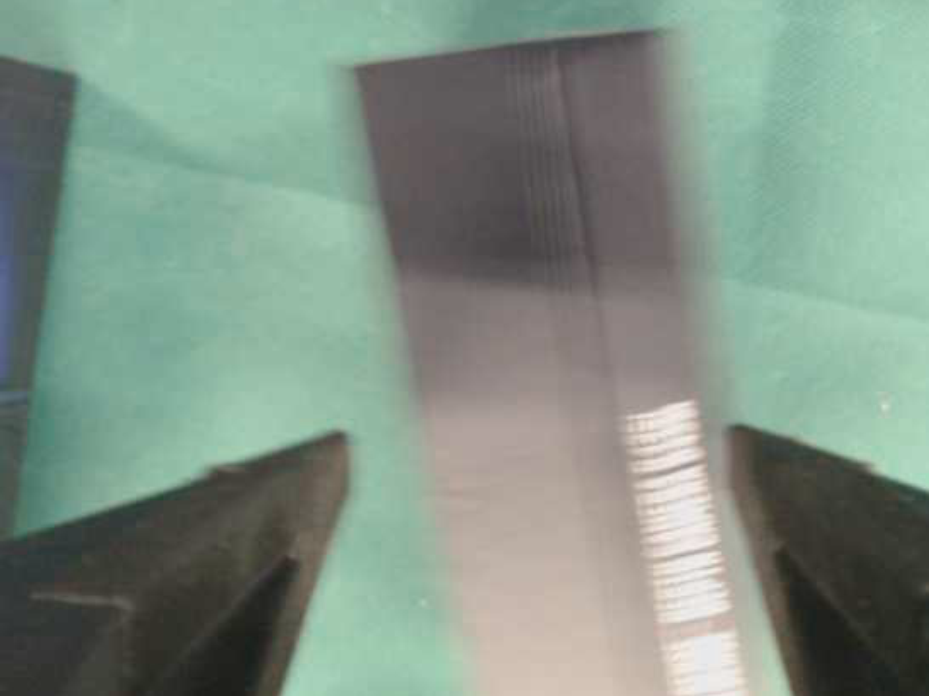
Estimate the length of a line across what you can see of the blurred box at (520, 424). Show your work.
True size ~ 4.6 cm
Opposite edges: (422, 440), (697, 397)
Apparent size = sqrt((697 - 422)**2 + (440 - 397)**2) = 278 px
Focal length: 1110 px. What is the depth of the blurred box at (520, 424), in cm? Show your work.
Depth = focal length * true size / apparent size = 1110 * 4.6 / 278 = 18.4 cm
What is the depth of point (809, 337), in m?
0.263
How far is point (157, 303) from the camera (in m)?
0.275
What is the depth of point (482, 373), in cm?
18.0
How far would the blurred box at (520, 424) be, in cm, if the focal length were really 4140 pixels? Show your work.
Depth = focal length * true size / apparent size = 4140 * 4.6 / 278 = 68.5 cm
